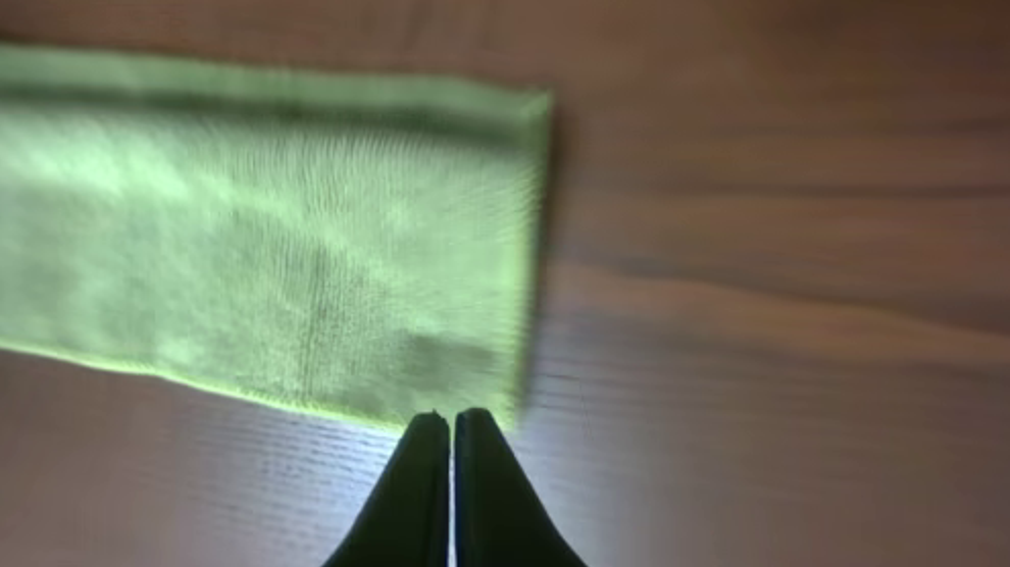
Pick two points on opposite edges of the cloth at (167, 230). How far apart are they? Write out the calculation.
Actual span: about 12.0 cm
Edge pixels: (156, 373), (181, 60)
Span in pixels = sqrt((181 - 156)^2 + (373 - 60)^2) = 314 px
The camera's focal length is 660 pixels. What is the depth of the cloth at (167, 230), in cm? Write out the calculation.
Depth = focal length * actual span / span in pixels = 660 * 12.0 / 314 = 25.2 cm
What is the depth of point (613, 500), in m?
0.21
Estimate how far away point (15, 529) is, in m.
0.30
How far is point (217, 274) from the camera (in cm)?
24.3
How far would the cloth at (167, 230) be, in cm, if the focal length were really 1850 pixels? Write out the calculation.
Depth = focal length * actual span / span in pixels = 1850 * 12.0 / 314 = 70.7 cm
